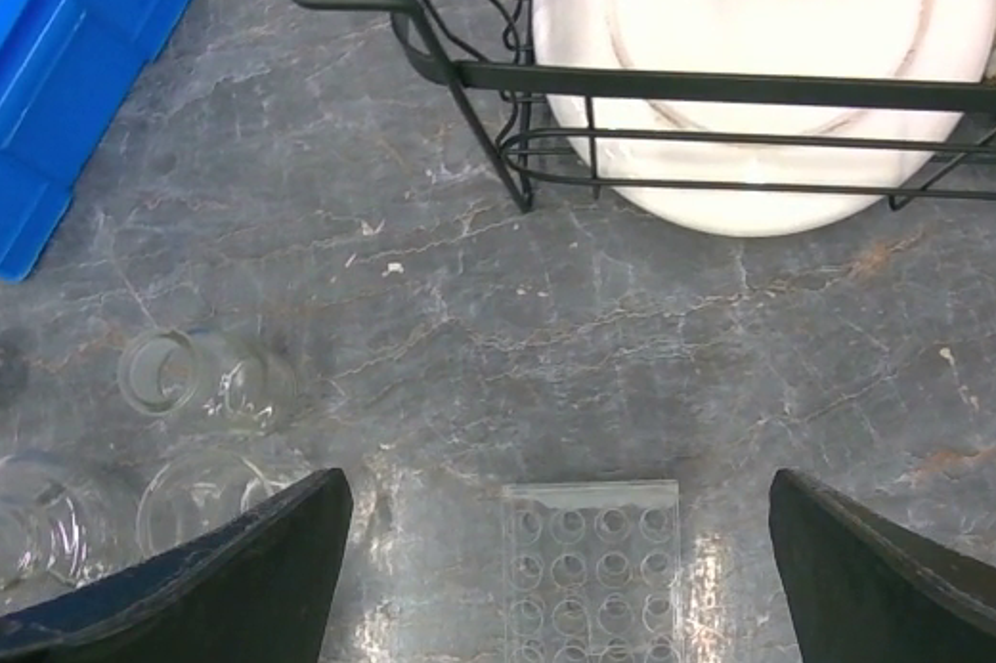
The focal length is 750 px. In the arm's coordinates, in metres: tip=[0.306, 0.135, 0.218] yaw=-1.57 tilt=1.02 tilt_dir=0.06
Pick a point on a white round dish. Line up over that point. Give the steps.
White round dish: at (903, 6)
Going straight down, the gripper lands at: (598, 493)
Offset right in the image ~ 0.130 m
Offset up in the image ~ 0.197 m
Image right, in the arm's axes = (cos(yaw), sin(yaw)) = (cos(-1.57), sin(-1.57)) = (0.001, -1.000)
Image up, in the arm's axes = (-sin(yaw), cos(yaw)) = (1.000, 0.001)
Move = offset right * image right + offset up * image up = 0.130 * (0.001, -1.000) + 0.197 * (1.000, 0.001) = (0.197, -0.130) m
Goal = tip + move = (0.306, 0.135) + (0.197, -0.130) = (0.503, 0.005) m
Length of the move = sqrt(0.197**2 + (-0.130)**2) = 0.236 m
Already lined up (within 0.02 m)? 0.236 >= 0.02, so no
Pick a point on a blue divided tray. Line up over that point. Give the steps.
Blue divided tray: at (65, 2)
Going straight down, the gripper lands at: (598, 493)
Offset right in the image ~ -0.230 m
Offset up in the image ~ 0.215 m
Image right, in the arm's axes = (cos(yaw), sin(yaw)) = (cos(-1.57), sin(-1.57)) = (0.001, -1.000)
Image up, in the arm's axes = (-sin(yaw), cos(yaw)) = (1.000, 0.001)
Move = offset right * image right + offset up * image up = -0.230 * (0.001, -1.000) + 0.215 * (1.000, 0.001) = (0.215, 0.230) m
Goal = tip + move = (0.306, 0.135) + (0.215, 0.230) = (0.521, 0.365) m
Length of the move = sqrt(0.215**2 + 0.230**2) = 0.315 m
Already lined up (within 0.02 m)? 0.315 >= 0.02, so no
